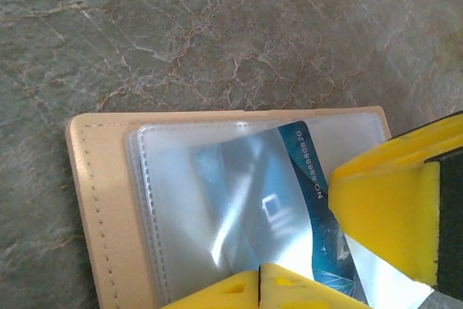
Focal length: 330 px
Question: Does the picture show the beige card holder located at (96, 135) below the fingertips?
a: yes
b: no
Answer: b

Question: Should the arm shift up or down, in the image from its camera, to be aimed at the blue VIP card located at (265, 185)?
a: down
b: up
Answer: b

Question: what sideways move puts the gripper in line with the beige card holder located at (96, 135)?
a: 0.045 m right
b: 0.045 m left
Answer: b

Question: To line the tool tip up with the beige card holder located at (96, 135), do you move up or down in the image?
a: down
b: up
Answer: b

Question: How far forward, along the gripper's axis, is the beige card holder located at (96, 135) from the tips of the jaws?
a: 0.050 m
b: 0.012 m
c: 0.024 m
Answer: b

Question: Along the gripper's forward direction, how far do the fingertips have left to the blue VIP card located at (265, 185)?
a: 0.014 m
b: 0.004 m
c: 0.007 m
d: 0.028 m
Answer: d

